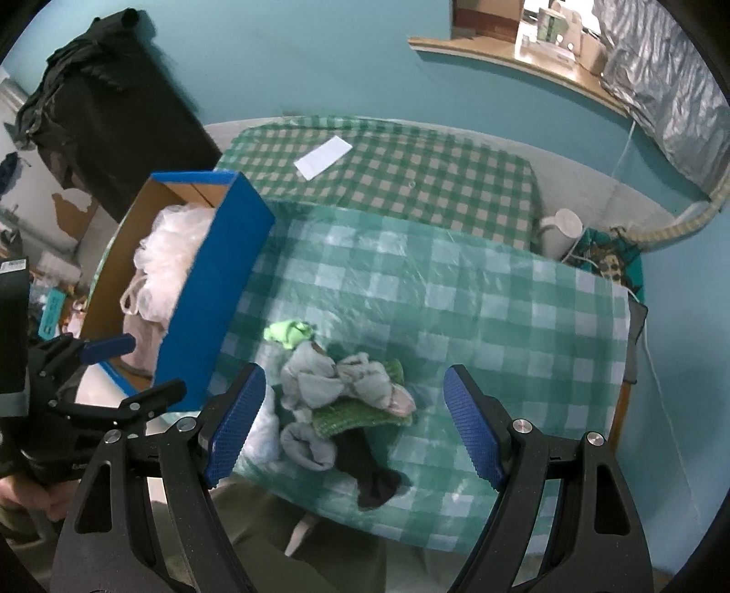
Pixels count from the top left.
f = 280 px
[request] Of the white paper slip at pixel 323,158 and the blue cardboard box at pixel 215,278, which has the smaller depth?
[reply] Looks like the blue cardboard box.
[request] The spot at 401,449 is how far from the camera? In cm, please.
[reply] 27.9 cm or so.
[request] Calculate the distance from the white jug at pixel 561,231 to the blue cardboard box at pixel 215,278. In cm, please.
[reply] 101.5 cm
[request] the bright green sock at pixel 288,333 further from lens than the spot at 274,247
Reply YES or NO.
[reply] NO
[request] Is the spot at 525,278 less than 20 cm out from the lens? Reply YES or NO.
[reply] NO
